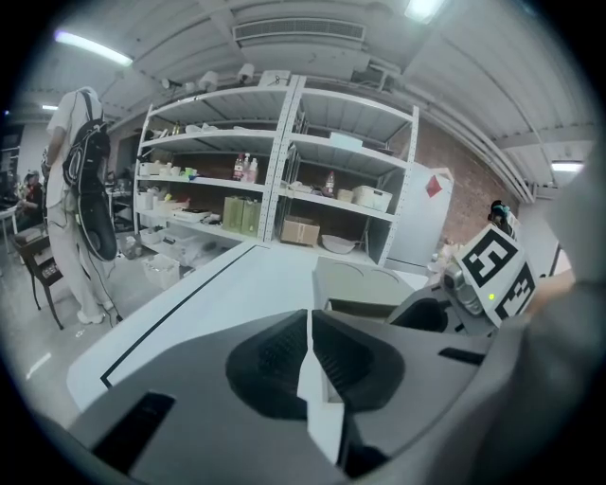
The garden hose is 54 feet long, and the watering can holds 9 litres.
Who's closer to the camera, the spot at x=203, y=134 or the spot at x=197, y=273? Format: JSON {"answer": "spot at x=197, y=273"}
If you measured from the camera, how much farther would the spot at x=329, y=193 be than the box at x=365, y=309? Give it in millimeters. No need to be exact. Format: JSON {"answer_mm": 850}
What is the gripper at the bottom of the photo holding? Nothing that can be seen
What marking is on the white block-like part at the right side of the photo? It has black and white square markers printed on its faces.
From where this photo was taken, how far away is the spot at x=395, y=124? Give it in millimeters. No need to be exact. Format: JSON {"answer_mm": 924}
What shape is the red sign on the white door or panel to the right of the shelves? A diamond
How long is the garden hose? 54 feet
